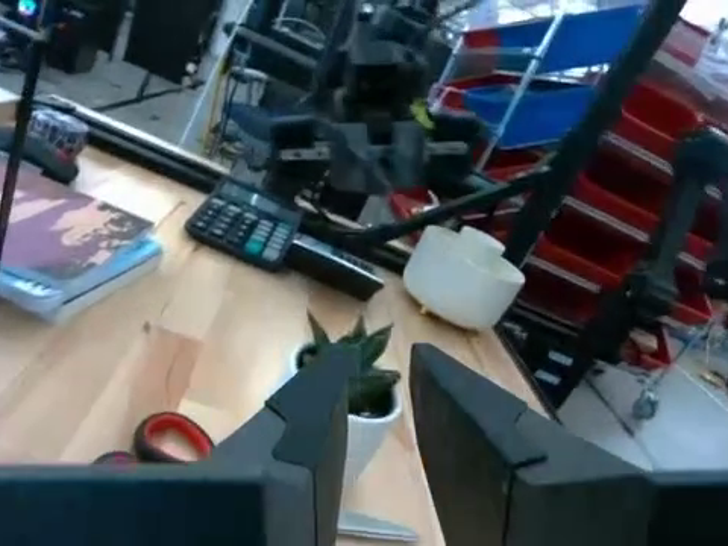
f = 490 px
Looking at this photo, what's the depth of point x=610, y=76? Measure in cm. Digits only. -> 71.9
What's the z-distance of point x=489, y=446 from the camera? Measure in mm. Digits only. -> 65
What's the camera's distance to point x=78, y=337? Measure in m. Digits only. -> 0.325
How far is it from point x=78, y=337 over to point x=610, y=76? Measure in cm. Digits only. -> 74.8
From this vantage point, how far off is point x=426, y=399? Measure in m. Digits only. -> 0.090
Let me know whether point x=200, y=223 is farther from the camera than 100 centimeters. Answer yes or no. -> No.
